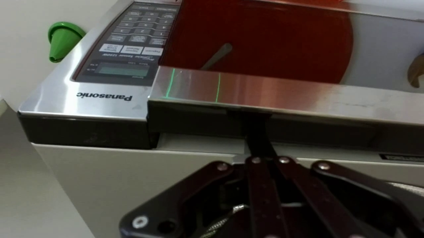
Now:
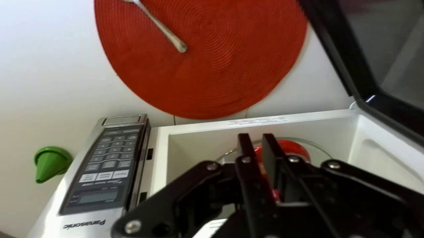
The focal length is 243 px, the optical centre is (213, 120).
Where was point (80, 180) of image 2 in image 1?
[100, 49]
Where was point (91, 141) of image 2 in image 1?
[116, 12]
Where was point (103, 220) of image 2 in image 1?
[129, 97]
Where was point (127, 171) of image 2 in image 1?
[161, 49]
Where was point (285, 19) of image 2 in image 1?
out of view
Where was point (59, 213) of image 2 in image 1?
[72, 79]
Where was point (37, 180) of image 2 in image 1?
[50, 58]
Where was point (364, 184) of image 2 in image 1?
on the gripper
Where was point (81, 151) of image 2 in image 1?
[103, 20]
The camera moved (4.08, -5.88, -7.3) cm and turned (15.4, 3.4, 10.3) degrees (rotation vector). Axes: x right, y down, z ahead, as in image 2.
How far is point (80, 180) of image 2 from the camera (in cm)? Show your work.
Match in image 1: (100, 49)
Lens distortion: small
Without the rotation = (100, 49) rotated by (-15.4, -3.4, -10.3) degrees = (81, 137)
Disparity in y = 137 - 180 = -43 px
Pixels from centre = 137 - 120 = 17 px
Depth = (focal length × move down - pixels from centre × move ahead) / disparity = (243 × (-5.88) - 17 × (-7.3)) / (-43) = (-1428.84 - (-124.1)) / (-43) = -1304.74 / (-43) = 30.3 cm
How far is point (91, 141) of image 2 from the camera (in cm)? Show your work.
Match in image 1: (116, 12)
Lens distortion: small
Without the rotation = (116, 12) rotated by (-15.4, -3.4, -10.3) degrees = (95, 100)
Disparity in y = 100 - 141 = -41 px
Pixels from centre = 100 - 120 = -20 px
Depth = (focal length × move down - pixels from centre × move ahead) / disparity = (243 × (-5.88) - (-20) × (-7.3)) / (-41) = (-1428.84 - 146) / (-41) = -1574.84 / (-41) = 38.4 cm
